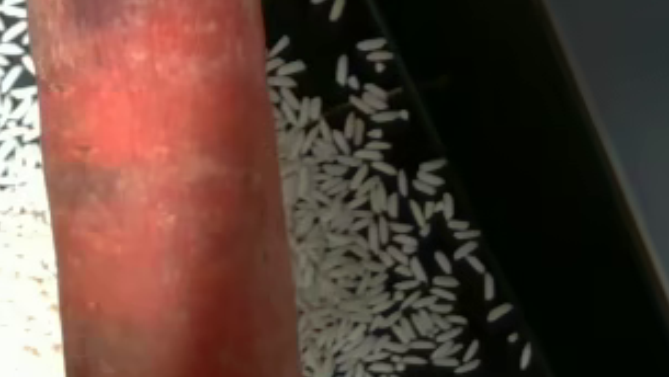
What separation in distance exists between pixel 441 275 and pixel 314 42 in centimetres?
6.3

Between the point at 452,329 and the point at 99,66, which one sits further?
the point at 452,329

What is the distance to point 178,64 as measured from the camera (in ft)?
0.240

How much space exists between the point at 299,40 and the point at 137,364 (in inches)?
4.06

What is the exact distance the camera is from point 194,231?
2.85 inches

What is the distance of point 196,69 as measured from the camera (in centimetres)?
7.4

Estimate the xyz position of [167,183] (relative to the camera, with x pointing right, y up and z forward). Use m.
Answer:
(-0.017, 0.001, 0.072)

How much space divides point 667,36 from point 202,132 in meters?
0.149

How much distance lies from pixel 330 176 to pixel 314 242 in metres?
0.016

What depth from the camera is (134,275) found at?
71 millimetres

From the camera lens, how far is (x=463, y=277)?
0.592 ft

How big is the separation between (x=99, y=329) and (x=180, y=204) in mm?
16

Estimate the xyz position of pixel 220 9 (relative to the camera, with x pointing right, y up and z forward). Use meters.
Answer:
(-0.012, 0.019, 0.077)

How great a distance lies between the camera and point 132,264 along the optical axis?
0.233ft

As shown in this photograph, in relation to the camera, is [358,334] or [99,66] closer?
[99,66]

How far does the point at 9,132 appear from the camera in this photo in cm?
14.1

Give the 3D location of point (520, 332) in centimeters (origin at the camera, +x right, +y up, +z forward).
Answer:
(4.6, -3.6, 18.8)

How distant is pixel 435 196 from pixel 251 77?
10.2 centimetres

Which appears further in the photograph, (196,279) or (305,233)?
(305,233)

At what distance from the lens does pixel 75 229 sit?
0.073 metres

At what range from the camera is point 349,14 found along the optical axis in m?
0.163
